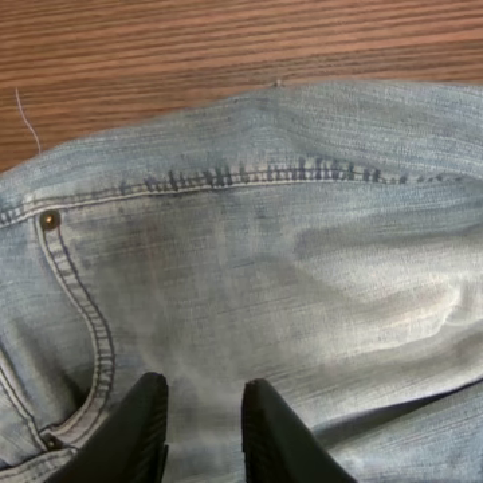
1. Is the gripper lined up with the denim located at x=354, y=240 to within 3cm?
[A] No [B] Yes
A
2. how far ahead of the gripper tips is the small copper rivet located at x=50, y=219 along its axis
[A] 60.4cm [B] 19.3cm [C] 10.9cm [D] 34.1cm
C
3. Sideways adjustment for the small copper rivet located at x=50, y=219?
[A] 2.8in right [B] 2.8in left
B
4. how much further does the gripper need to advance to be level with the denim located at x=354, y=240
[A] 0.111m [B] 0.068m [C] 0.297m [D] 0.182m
A
